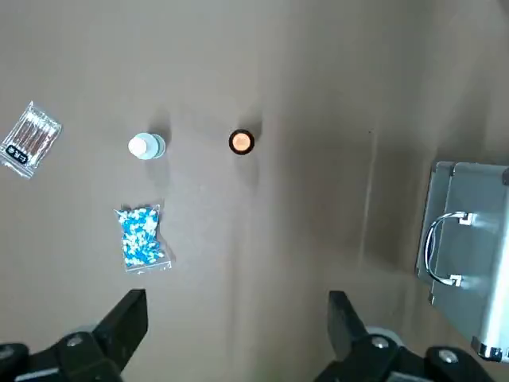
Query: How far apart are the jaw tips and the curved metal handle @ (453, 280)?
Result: 437 mm
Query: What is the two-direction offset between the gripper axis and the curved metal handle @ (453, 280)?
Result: right: 300 mm; down: 115 mm
